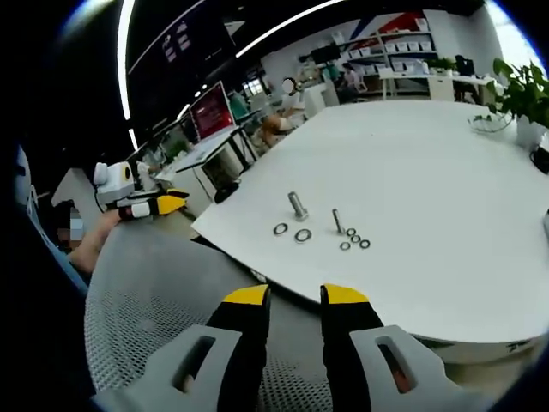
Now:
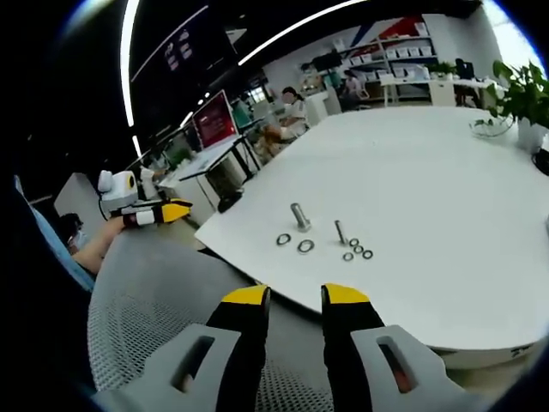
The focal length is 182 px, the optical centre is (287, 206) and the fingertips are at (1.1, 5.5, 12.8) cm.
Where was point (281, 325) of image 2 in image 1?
[279, 316]
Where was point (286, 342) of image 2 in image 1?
[284, 334]
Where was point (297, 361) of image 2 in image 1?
[295, 354]
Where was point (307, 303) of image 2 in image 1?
[304, 292]
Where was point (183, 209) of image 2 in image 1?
[179, 201]
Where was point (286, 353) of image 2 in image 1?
[285, 346]
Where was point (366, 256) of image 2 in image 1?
[363, 245]
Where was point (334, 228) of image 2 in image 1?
[331, 217]
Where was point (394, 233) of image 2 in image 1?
[390, 223]
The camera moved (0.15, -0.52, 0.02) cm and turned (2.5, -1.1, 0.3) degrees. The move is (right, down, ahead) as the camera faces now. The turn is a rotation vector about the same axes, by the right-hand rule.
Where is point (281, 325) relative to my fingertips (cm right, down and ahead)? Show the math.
Same point in image 1: (279, 316)
Lens distortion: too large to triangulate
Depth by eye ≈ 24.3 cm
Right of the camera ≈ -0.9 cm
Down from the camera ≈ 18.8 cm
Offset = (right, down, depth) - fingertips = (-0.9, 18.8, 24.3) - (1.1, 5.5, 12.8) = (-2.0, 13.3, 11.5) cm
Would closing now pinch that exact spot? no
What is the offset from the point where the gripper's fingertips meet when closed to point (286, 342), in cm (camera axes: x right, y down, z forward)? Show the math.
Same point in image 1: (284, 334)
Lens distortion: too large to triangulate
Depth by eye ≈ 21.4 cm
Right of the camera ≈ -0.2 cm
Down from the camera ≈ 20.0 cm
Offset = (right, down, depth) - fingertips = (-0.2, 20.0, 21.4) - (1.1, 5.5, 12.8) = (-1.3, 14.5, 8.6) cm
Would closing now pinch that exact spot? no
